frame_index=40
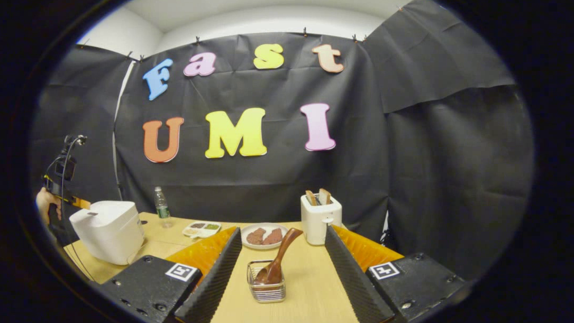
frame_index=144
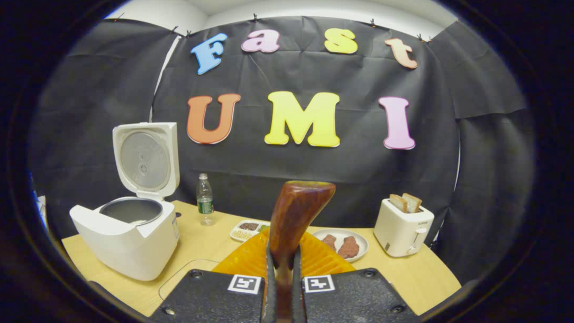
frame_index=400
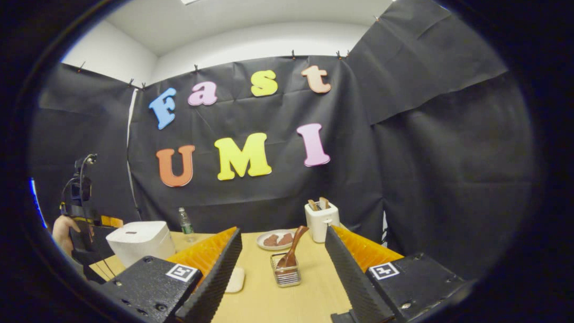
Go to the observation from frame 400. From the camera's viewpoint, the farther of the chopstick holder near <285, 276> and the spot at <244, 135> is the spot at <244, 135>.
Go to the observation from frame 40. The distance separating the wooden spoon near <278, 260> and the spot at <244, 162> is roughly 73cm.
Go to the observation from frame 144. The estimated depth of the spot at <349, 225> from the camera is 79cm.
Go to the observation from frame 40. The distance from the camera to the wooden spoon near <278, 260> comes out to 33cm.
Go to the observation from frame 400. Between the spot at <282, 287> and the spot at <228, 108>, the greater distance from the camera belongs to the spot at <228, 108>.
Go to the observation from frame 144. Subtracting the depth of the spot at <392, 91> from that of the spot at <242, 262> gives -65cm.
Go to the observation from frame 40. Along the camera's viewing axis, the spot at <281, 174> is 96cm out.
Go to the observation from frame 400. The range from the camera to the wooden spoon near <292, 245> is 47cm.
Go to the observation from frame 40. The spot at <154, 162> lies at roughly 88cm from the camera.
